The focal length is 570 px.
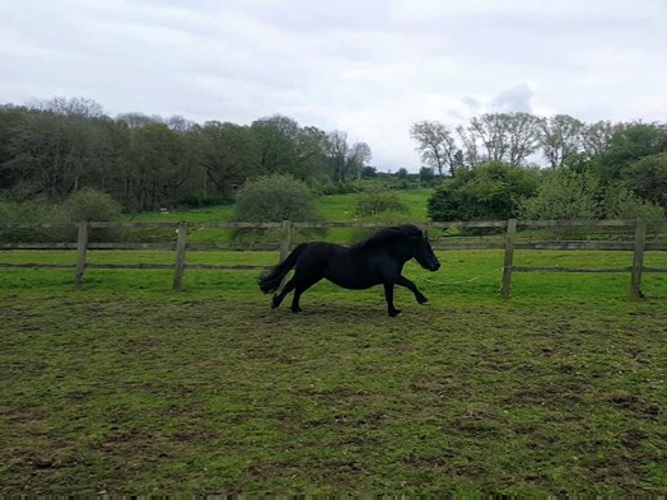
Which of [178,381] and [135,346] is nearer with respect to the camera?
[178,381]

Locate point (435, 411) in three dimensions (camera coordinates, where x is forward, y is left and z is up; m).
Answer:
(4.28, -0.78, -1.23)

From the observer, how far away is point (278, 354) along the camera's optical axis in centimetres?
629

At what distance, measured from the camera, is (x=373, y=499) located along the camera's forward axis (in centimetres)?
301

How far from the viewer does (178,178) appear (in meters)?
56.6

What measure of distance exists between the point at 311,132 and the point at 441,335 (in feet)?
194

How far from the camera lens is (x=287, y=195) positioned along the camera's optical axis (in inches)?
1581

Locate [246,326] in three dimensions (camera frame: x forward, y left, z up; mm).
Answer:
(8009, 1212, -1067)

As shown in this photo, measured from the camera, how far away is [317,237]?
31505 mm

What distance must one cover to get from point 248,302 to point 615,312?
6.07m

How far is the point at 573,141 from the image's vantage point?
6054 centimetres

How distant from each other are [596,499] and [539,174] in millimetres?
46202

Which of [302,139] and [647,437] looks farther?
[302,139]

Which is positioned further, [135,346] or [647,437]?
[135,346]

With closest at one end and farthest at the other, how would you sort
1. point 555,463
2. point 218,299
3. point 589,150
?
point 555,463, point 218,299, point 589,150

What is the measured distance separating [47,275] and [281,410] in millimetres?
11767

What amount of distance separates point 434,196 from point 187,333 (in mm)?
41058

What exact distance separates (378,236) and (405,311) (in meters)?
1.30

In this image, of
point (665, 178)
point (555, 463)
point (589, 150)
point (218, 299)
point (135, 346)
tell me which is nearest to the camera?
point (555, 463)

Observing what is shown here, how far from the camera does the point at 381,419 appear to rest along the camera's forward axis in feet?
13.7

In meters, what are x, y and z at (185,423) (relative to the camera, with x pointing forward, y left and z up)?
(4.24, 1.08, -1.27)

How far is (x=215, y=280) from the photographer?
1299 cm

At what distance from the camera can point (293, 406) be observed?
14.8 ft
